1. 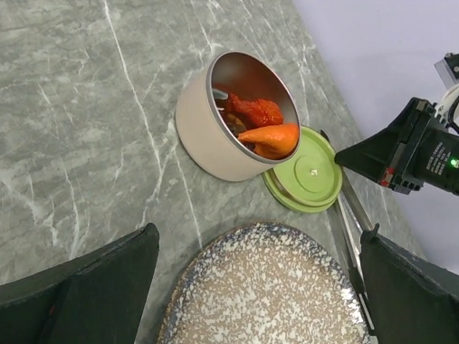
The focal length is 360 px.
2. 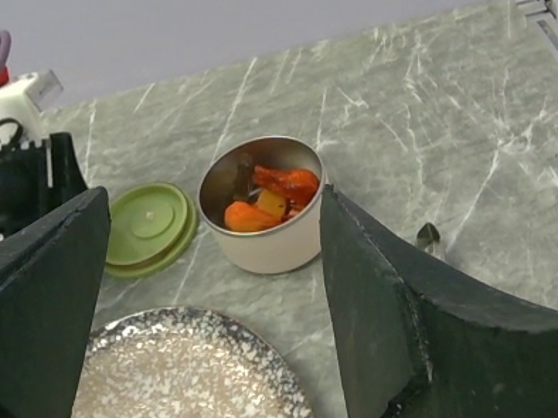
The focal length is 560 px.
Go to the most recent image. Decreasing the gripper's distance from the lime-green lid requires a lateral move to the left.
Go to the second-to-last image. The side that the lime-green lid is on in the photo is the right.
